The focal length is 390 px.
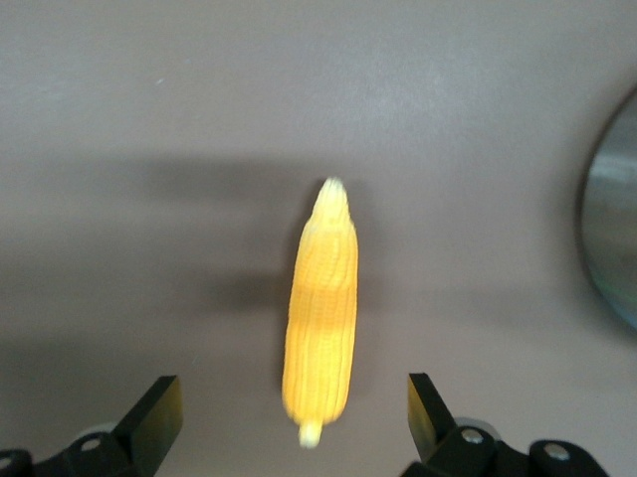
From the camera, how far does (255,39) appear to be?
9.76 inches

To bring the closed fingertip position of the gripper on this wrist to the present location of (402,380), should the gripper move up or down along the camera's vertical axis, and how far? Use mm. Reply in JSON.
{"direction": "down", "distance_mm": 55}

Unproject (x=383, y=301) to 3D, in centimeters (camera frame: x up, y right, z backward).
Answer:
(-4.7, 4.8, -29.5)

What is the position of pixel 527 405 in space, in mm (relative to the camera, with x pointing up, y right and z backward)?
(-139, 172, -318)

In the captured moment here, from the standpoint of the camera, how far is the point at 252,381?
0.314 m

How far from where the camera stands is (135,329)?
0.994 feet

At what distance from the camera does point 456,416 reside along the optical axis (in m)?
0.320

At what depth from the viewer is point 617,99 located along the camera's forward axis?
0.837 ft

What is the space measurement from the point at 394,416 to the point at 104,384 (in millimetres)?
244

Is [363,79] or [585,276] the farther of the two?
[585,276]

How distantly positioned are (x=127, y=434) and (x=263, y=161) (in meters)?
0.193

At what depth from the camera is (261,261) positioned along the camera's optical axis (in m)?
0.288

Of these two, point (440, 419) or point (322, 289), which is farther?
point (322, 289)

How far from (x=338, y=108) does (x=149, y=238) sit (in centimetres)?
16.6

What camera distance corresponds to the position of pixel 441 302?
0.295 meters

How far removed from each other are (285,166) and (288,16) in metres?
0.095

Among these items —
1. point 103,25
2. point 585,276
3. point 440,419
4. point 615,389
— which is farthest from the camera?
point 615,389

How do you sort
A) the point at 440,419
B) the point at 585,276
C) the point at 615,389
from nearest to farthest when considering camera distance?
1. the point at 440,419
2. the point at 585,276
3. the point at 615,389

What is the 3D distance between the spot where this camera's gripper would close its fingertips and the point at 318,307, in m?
0.090

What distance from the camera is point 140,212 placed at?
278mm

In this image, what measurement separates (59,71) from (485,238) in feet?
1.037

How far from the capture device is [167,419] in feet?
0.447

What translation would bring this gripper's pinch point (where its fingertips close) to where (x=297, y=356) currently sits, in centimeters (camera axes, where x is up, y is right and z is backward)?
(-2.0, -0.6, -10.0)

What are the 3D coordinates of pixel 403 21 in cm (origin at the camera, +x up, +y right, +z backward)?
(14.0, 5.3, -24.4)

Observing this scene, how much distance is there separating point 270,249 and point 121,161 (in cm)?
12.1

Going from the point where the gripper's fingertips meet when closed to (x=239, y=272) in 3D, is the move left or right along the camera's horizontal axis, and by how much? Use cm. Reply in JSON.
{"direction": "left", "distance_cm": 5.1}

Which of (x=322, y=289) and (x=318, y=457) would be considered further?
(x=318, y=457)
